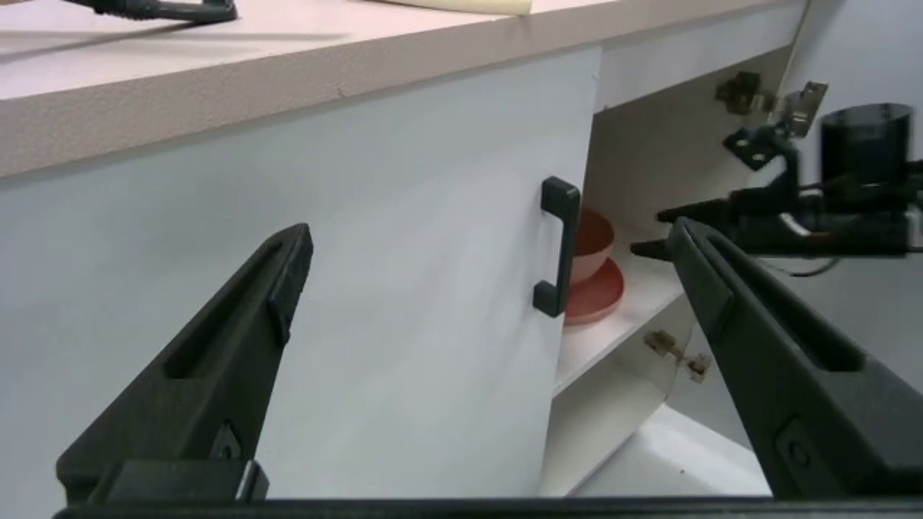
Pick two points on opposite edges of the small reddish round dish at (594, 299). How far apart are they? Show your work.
True size ≈ 5.2 cm
Opposite edges: (582, 283), (606, 315)
Apparent size = sqrt((606 - 582)^2 + (315 - 283)^2) = 40 px
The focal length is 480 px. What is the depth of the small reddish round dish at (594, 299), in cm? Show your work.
Depth = focal length * true size / apparent size = 480 * 5.2 / 40 = 62.4 cm
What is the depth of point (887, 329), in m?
0.567
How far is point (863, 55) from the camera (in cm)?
48.1
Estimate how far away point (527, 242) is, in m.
0.310
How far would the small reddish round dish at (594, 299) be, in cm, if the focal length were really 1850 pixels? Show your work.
Depth = focal length * true size / apparent size = 1850 * 5.2 / 40 = 240.5 cm
